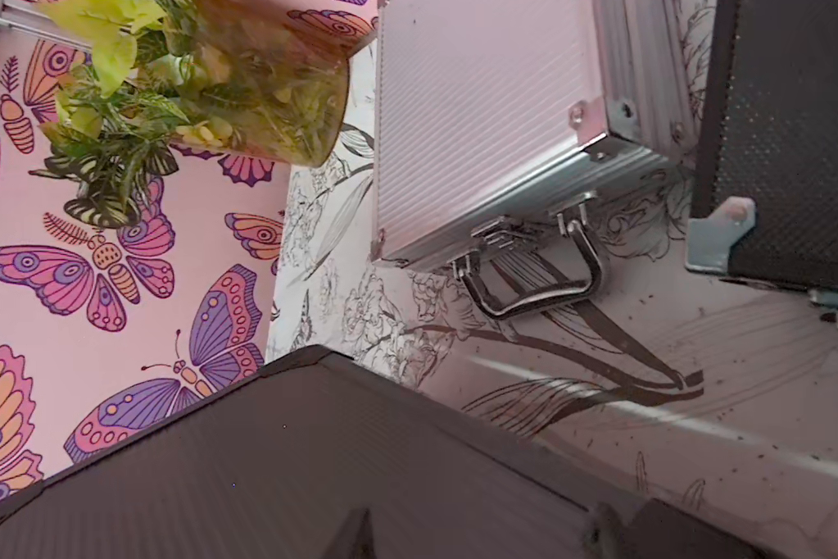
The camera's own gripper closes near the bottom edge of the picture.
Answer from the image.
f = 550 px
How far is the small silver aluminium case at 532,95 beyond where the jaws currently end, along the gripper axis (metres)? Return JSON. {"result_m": 0.187}
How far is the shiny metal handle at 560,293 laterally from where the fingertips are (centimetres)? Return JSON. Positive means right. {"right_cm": 4.2}
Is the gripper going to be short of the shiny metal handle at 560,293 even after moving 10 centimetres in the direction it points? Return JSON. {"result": true}
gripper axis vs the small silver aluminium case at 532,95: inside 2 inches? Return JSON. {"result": true}
